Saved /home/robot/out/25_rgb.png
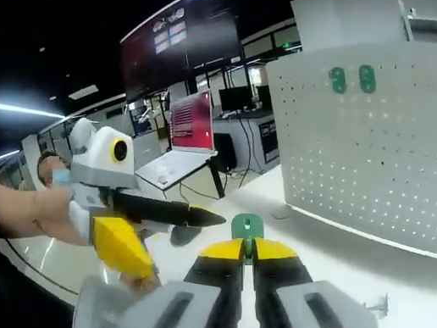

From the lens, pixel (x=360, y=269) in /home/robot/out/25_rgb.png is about 20.6 centimeters away.
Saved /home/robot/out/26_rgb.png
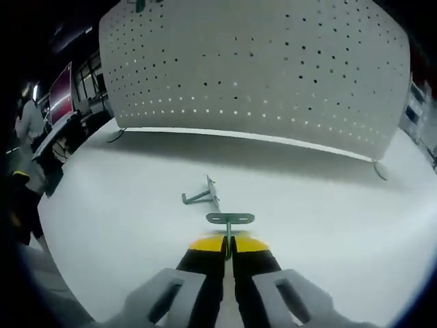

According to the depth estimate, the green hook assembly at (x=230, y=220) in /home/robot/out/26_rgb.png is 13.2 centimeters from the camera.
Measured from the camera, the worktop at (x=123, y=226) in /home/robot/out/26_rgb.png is 13.9 centimeters away.
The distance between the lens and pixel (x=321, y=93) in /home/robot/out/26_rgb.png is 17.3 centimeters.
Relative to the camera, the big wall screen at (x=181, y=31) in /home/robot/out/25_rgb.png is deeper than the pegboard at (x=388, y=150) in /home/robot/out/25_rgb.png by 33.3 centimeters.
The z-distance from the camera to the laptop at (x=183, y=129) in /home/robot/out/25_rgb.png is 80.6 centimeters.
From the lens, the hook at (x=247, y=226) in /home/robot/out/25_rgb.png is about 13.3 centimeters away.
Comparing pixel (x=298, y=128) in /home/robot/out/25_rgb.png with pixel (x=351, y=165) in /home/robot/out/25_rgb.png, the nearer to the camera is pixel (x=351, y=165) in /home/robot/out/25_rgb.png.
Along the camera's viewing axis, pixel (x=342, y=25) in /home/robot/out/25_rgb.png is 147.9 centimeters out.
